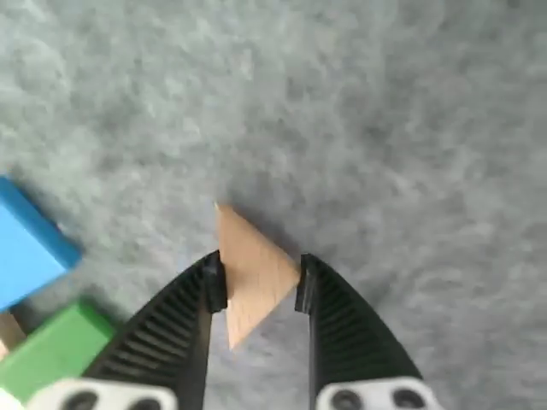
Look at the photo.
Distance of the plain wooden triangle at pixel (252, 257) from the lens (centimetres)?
Approximately 11.0 centimeters.
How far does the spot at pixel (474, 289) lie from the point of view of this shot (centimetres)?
Approximately 12.2 centimeters.
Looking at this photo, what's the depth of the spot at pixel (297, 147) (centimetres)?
Somewhere near 10.9 centimeters.
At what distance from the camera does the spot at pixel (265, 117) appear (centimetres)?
Roughly 10.7 centimeters from the viewpoint.
